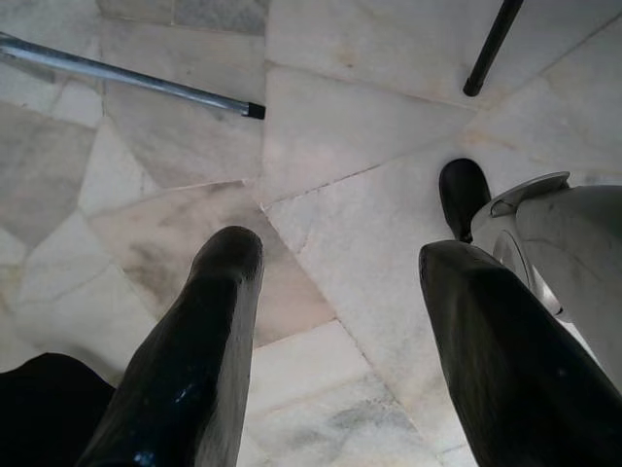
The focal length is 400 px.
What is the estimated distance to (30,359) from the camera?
0.791 metres

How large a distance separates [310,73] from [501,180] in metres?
0.345

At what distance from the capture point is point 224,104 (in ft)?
1.986

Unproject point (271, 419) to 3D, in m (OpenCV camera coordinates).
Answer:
(-0.077, 0.348, 0.730)

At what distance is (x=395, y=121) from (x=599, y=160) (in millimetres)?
304

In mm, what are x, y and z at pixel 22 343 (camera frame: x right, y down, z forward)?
(-634, 241, 850)

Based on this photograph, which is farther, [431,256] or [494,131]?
[494,131]

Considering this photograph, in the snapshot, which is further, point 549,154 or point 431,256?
point 549,154

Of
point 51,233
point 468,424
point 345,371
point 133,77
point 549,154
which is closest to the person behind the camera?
point 468,424

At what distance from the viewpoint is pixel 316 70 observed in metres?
0.632

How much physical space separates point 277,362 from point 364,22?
0.591 m

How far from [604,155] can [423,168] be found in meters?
0.258

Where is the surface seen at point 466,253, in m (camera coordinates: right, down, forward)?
(0.034, 0.004, 0.086)

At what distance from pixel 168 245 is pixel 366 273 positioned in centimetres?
36.8

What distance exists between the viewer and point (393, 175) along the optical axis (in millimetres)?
629

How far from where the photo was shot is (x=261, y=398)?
72.7 centimetres

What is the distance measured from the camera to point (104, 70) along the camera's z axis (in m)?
0.498

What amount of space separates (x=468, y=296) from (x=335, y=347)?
63.9 centimetres

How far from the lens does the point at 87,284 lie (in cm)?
78.4

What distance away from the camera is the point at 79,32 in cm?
71.1

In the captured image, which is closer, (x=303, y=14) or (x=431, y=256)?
(x=431, y=256)

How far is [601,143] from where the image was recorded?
56.7 centimetres

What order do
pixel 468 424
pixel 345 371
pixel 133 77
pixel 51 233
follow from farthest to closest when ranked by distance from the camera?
pixel 51 233, pixel 345 371, pixel 133 77, pixel 468 424
